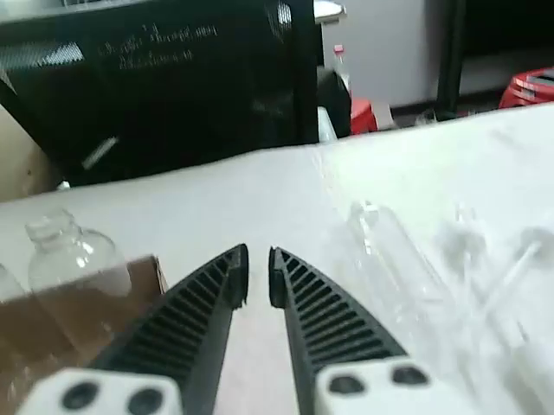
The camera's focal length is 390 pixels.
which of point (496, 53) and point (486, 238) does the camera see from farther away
point (496, 53)
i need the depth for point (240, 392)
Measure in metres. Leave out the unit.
0.223
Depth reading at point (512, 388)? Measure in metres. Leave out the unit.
0.204
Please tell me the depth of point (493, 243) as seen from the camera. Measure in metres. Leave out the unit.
0.299
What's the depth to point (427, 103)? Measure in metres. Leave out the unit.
2.135
